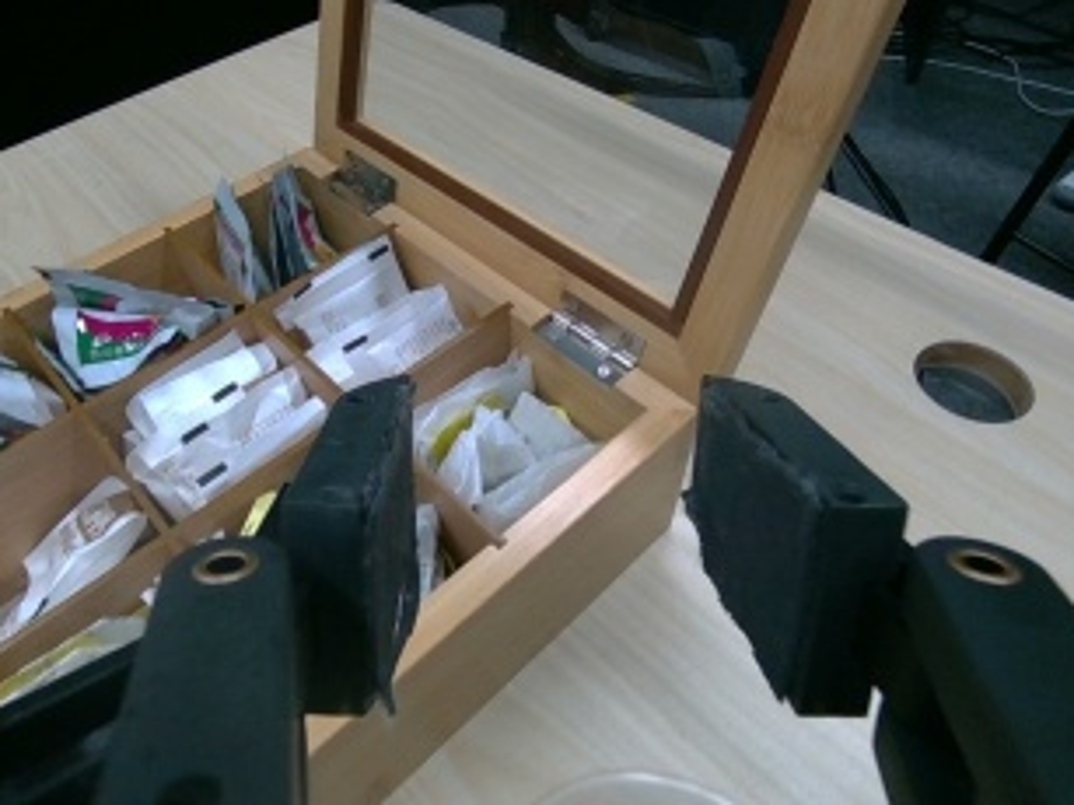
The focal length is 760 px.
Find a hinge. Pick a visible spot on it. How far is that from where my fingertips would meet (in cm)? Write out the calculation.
Where the fingertips would meet: at (548, 428), depth ≈ 11.2 cm
Hinge: at (596, 341), depth ≈ 27.0 cm
Ahead = object depth − fingertip depth = 27.0 − 11.2 = 15.8 cm
Right of the fingertips ≈ 2.9 cm
Down from the fingertips ≈ -2.2 cm
Straight-line distance = √(ahead² + right² + down²) = √(15.8² + 2.9² + (-2.2)²) = 16.2 cm
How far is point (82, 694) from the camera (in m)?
0.06
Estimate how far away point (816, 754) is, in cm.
24.7
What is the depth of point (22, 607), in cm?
26.9
